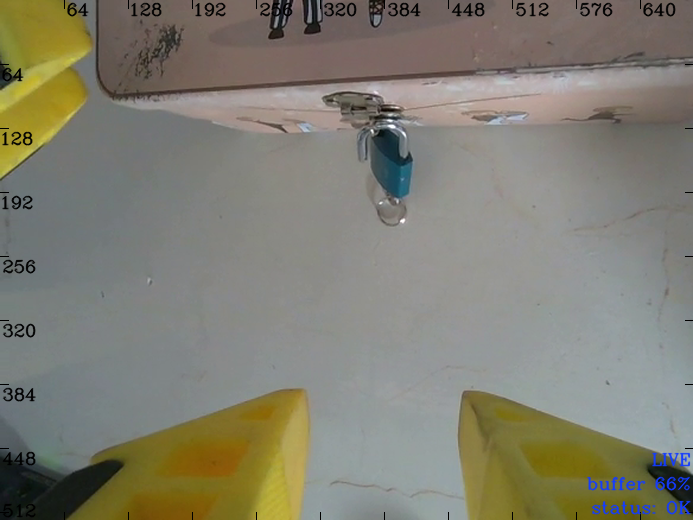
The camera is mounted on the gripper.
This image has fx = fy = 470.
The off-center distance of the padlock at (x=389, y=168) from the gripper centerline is 3 mm to the right.
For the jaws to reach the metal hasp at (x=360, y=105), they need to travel 9 mm to the left, 42 mm up and 107 mm forward.
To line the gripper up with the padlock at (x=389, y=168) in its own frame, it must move 10 mm up.
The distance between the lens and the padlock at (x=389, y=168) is 207 mm.
